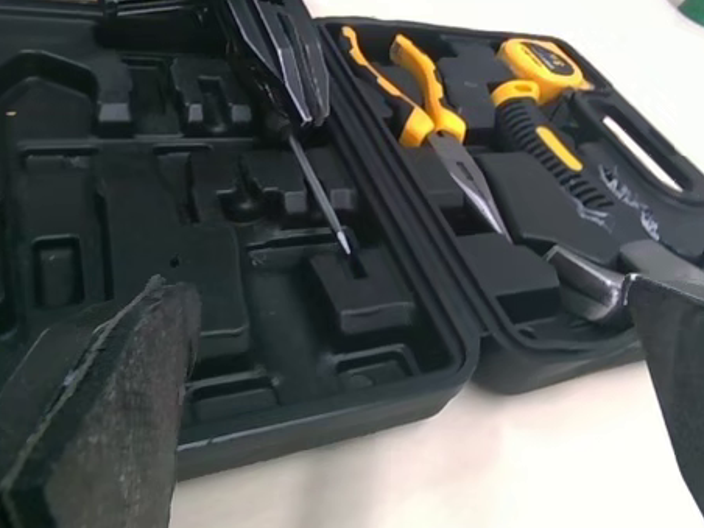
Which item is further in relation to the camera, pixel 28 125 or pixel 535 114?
pixel 535 114

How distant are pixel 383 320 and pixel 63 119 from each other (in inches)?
6.24

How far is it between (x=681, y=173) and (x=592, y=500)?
0.20 metres

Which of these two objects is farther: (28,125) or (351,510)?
(28,125)

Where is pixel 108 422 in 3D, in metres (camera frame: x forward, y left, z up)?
(0.065, 0.025, -0.017)

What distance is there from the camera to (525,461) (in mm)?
202

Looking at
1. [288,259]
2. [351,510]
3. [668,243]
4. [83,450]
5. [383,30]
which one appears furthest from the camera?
[383,30]

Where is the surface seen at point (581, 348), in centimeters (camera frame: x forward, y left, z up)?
(20.4, -7.7, -2.8)

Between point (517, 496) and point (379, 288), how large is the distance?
0.08m

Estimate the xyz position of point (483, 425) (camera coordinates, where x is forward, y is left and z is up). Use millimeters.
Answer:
(208, -44, -55)

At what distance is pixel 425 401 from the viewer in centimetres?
18.3

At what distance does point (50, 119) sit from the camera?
25.1cm

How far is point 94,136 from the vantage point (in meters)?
0.25

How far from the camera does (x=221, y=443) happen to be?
0.519 feet

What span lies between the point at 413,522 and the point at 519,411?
2.31 inches

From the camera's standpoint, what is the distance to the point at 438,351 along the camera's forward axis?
202 mm

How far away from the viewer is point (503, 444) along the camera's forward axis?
20.5cm

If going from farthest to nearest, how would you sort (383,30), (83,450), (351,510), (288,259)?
(383,30)
(288,259)
(351,510)
(83,450)

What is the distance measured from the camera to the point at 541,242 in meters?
0.25

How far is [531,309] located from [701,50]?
0.47 meters

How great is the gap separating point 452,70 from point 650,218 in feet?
0.43

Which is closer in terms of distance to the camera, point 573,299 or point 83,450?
point 83,450

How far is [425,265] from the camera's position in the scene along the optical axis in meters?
0.22
